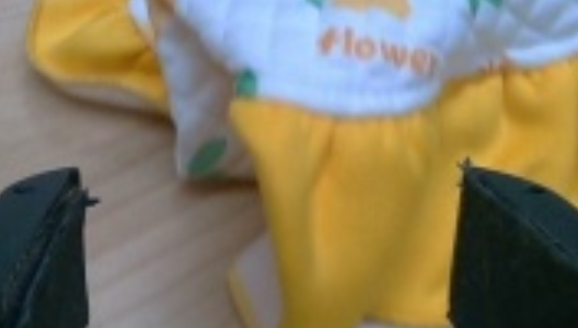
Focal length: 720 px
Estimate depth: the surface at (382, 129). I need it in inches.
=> 6.4 inches.
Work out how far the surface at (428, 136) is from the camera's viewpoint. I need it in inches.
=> 7.0 inches.
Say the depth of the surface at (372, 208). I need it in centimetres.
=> 16.2 centimetres.
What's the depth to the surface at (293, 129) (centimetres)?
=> 15.4 centimetres.
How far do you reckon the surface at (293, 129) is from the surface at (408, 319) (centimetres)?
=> 6.9 centimetres.
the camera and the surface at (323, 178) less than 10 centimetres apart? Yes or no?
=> No.
